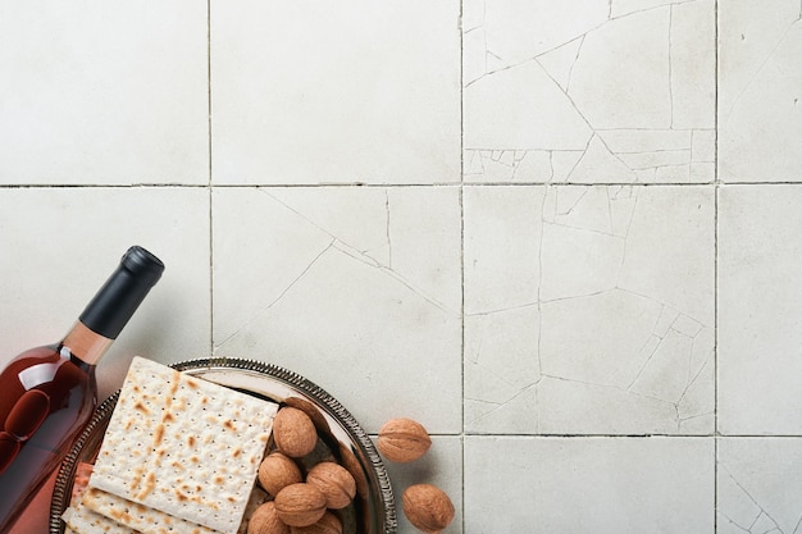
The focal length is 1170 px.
Measured across, the bottle neck at (86, 343) comes to 3.2 cm.
Width-wise, the walnut shell at (402, 441) comes in at 3.2 cm.
From the lens, the walnut shell at (402, 441) is about 87.7 cm away.
The distance from the camera to the bottle neck at (86, 343) is 85.0 cm.
